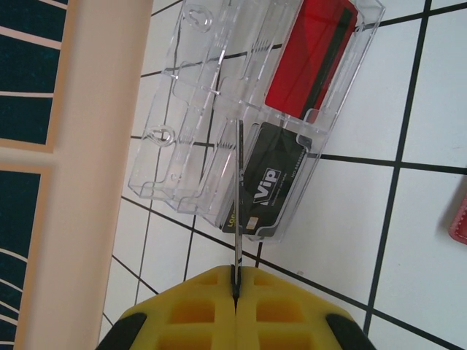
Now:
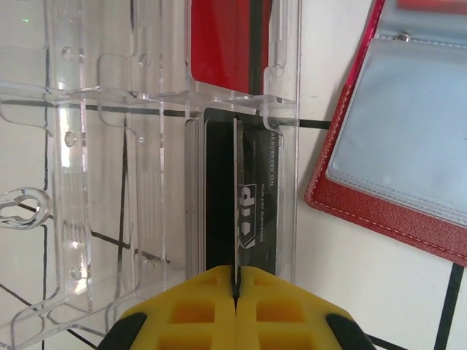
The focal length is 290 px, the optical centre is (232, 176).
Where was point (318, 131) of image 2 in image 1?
[461, 176]
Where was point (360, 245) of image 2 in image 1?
out of view
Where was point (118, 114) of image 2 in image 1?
hidden
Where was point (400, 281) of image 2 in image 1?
out of view
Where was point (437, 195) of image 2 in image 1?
out of view
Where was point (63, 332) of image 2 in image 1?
hidden
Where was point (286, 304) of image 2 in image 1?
on the gripper
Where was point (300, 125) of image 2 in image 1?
[442, 170]
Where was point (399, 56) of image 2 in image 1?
out of view
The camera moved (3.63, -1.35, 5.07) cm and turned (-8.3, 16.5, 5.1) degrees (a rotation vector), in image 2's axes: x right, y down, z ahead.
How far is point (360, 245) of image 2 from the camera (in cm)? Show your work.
Same point in image 1: out of view, so can't triangulate
Depth ≈ 13.8 cm
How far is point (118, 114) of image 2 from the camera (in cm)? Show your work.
Same point in image 1: hidden, so can't triangulate
Depth ≈ 20.9 cm
